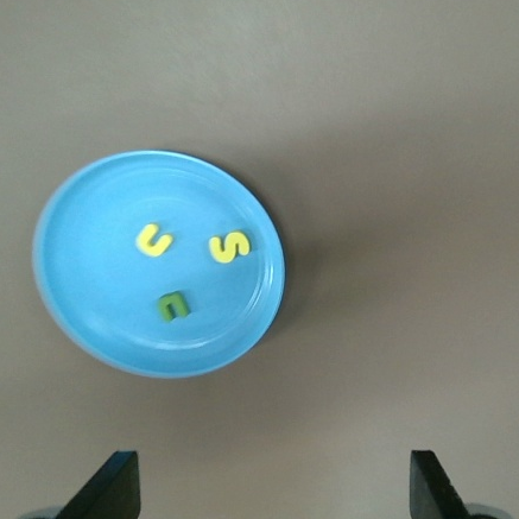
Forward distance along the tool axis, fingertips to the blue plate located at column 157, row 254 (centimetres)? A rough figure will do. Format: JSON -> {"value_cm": 22}
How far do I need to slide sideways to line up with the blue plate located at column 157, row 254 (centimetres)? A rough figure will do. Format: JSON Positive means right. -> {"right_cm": -11}
